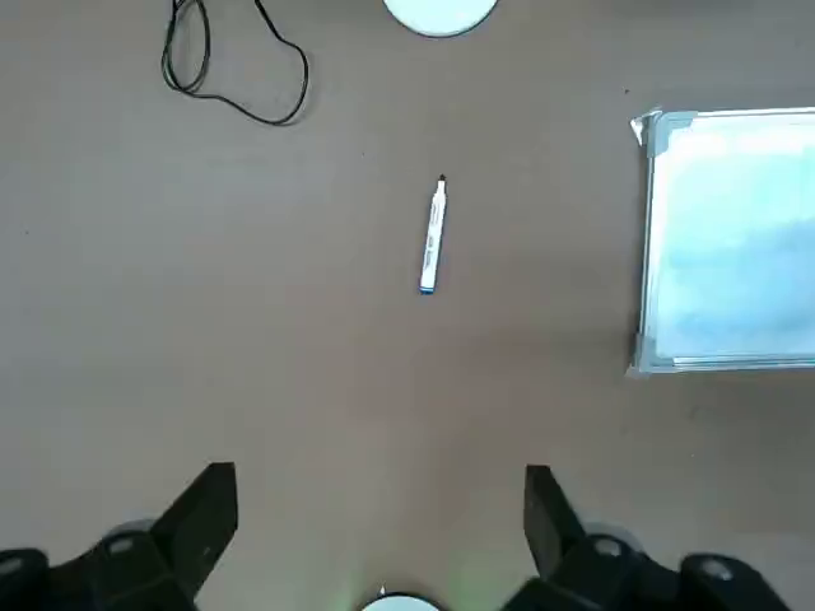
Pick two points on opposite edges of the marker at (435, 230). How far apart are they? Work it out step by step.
Real size: about 13.6 cm
Endpoints: (426, 293), (443, 176)
Size in the image = sqrt((443 - 426)^2 + (293 - 176)^2) = 118 px
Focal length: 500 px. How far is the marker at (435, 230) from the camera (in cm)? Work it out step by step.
Depth = focal length * real size / size in the image = 500 * 13.6 / 118 = 57.6 cm
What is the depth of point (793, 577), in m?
0.653
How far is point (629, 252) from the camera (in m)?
0.578
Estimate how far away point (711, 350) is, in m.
0.590
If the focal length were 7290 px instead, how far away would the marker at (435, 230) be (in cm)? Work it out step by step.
Depth = focal length * real size / size in the image = 7290 * 13.6 / 118 = 840.2 cm
